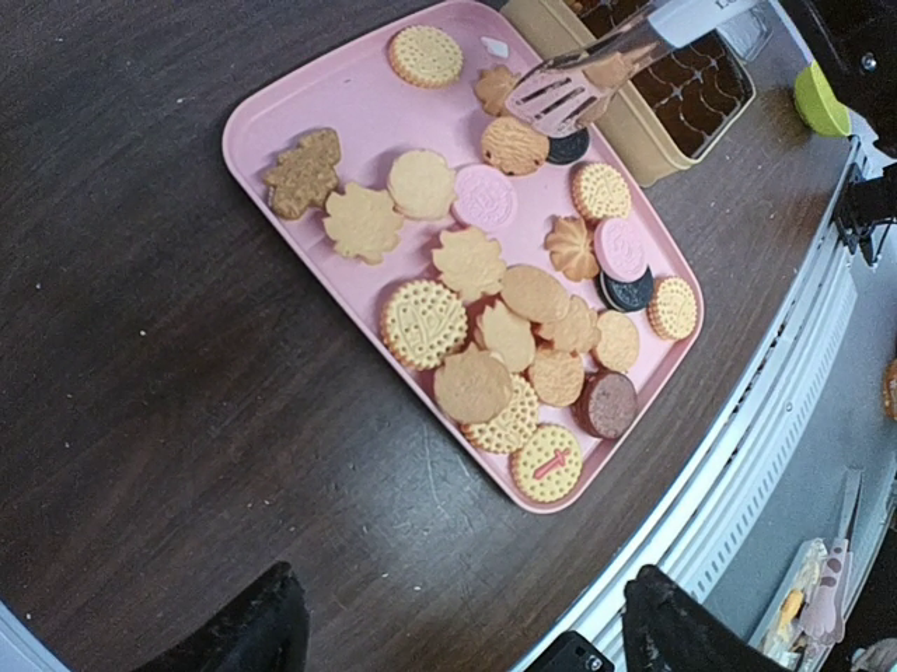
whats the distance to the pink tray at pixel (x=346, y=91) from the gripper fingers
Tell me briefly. The separation between the fingertips and the pink tray at pixel (x=346, y=91) measures 267 mm.
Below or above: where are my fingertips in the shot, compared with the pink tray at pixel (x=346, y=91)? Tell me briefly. The fingertips appear below the pink tray at pixel (x=346, y=91) in the shot.
